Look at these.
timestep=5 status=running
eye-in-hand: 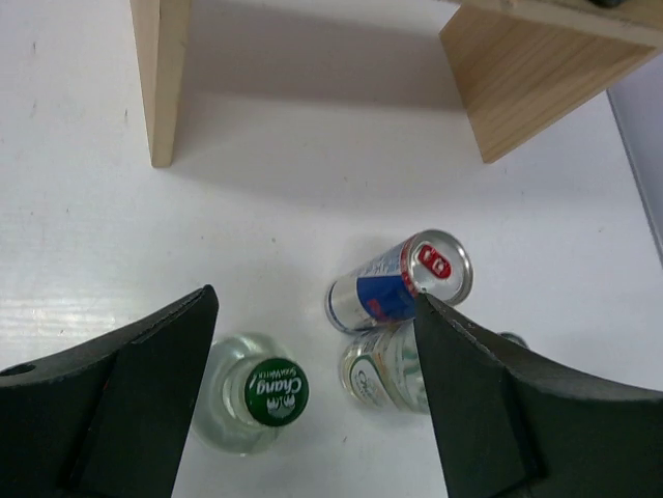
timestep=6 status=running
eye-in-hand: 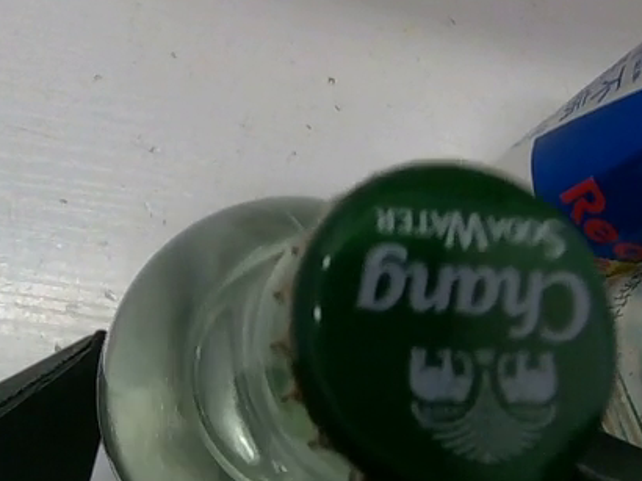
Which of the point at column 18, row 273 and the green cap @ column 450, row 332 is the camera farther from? The point at column 18, row 273.
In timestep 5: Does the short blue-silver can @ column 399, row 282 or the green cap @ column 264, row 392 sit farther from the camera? The short blue-silver can.
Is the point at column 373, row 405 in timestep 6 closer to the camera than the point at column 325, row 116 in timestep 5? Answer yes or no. Yes.
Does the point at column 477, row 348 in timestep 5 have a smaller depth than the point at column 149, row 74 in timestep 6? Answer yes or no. Yes.
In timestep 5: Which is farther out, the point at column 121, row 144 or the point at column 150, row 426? The point at column 121, row 144.
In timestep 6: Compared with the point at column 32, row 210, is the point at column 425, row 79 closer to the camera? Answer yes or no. No.
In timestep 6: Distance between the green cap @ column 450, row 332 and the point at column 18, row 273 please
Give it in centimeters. ~17.8cm.
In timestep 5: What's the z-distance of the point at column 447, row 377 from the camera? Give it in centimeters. ~11.0cm.
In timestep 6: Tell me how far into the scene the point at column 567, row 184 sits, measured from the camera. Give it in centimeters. ~16.3cm.
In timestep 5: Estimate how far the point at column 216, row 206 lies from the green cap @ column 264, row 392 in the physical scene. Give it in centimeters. ~22.3cm.
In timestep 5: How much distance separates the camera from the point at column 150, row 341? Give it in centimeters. ~9.7cm.
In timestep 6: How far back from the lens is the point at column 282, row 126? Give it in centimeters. ~23.4cm.
